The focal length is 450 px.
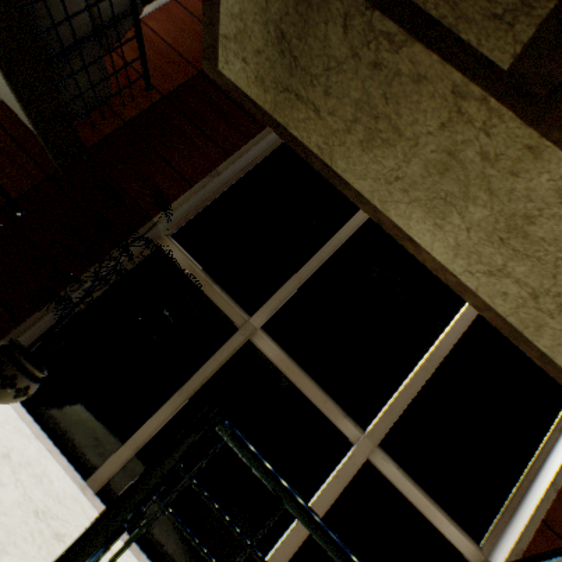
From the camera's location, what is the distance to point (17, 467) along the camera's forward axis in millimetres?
2578

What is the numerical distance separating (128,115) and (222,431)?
3693mm

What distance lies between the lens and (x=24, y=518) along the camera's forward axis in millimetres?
2231

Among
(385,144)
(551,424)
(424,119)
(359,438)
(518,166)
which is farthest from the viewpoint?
(551,424)

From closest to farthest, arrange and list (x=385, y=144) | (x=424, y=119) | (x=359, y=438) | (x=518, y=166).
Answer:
(x=518, y=166) < (x=424, y=119) < (x=385, y=144) < (x=359, y=438)

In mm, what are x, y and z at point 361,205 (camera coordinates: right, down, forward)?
(783, -756, 4355)

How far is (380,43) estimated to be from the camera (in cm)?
286

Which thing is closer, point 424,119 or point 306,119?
point 424,119

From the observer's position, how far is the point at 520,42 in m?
2.06

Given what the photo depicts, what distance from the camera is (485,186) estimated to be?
3130 millimetres

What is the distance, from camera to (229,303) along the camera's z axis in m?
4.10

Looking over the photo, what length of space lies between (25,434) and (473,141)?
360 centimetres

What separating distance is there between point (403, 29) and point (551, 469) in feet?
12.2

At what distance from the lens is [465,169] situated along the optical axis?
3.15m

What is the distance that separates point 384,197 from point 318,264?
870 millimetres

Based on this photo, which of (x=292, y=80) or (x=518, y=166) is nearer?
(x=518, y=166)

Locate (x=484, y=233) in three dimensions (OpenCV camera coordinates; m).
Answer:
(1.55, -0.38, 3.48)

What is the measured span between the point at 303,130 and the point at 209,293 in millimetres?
1767

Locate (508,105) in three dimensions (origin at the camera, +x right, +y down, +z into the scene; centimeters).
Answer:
(132, -103, 258)

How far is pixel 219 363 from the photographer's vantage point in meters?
3.90

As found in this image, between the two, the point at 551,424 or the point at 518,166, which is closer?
the point at 518,166

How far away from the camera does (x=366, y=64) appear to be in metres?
3.07

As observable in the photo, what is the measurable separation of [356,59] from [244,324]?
235 centimetres
